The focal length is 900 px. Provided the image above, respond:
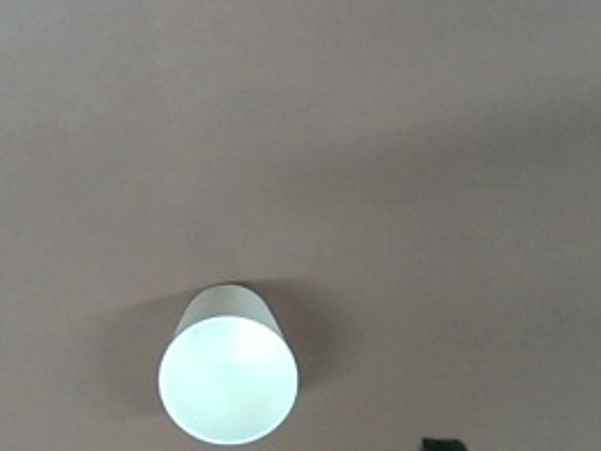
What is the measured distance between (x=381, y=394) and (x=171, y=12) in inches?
11.08

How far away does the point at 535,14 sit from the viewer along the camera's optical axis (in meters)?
0.545

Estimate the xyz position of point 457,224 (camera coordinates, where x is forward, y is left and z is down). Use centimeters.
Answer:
(57.6, -9.7, -0.2)

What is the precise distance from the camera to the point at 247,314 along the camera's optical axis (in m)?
0.501

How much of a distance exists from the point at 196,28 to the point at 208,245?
5.36 inches

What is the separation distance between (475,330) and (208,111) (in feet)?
0.732

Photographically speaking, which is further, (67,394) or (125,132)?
(67,394)

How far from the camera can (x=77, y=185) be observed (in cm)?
54.9

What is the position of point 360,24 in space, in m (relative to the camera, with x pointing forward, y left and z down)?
(0.537, -0.035, -0.122)

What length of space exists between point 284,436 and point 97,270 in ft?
0.545

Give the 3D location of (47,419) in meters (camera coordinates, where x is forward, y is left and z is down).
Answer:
(0.589, 0.168, 0.128)

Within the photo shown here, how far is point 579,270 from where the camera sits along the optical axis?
0.591 meters

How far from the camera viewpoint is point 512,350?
60.2cm

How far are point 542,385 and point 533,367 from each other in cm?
1.5

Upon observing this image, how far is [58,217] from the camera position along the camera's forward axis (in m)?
0.553

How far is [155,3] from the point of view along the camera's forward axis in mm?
522

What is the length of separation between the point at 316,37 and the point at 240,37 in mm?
46

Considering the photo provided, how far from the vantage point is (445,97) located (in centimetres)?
55.4

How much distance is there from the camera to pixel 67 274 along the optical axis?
564mm
